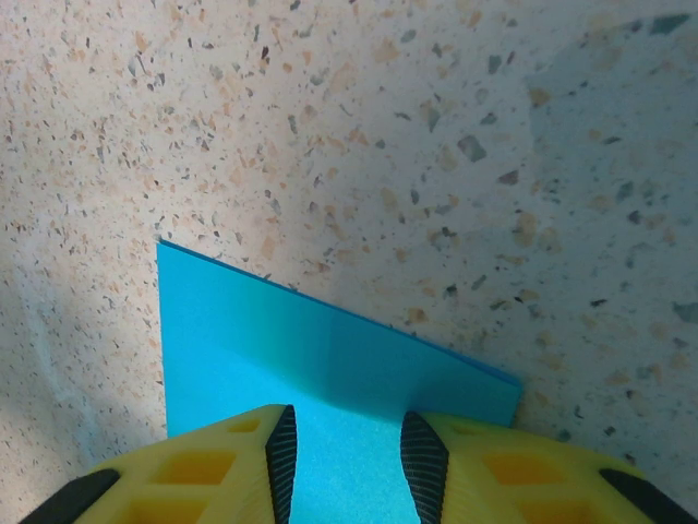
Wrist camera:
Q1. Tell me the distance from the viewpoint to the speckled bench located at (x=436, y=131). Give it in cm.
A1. 7.1 cm or so.

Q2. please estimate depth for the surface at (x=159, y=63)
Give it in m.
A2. The camera is 0.097 m from the surface at (x=159, y=63).

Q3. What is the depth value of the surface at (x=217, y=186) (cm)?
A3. Depth: 9.9 cm.

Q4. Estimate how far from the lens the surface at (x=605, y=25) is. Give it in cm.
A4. The camera is 5.7 cm from the surface at (x=605, y=25).

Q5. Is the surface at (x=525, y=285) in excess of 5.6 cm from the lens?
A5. Yes

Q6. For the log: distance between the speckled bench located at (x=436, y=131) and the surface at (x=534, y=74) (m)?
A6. approx 0.017 m

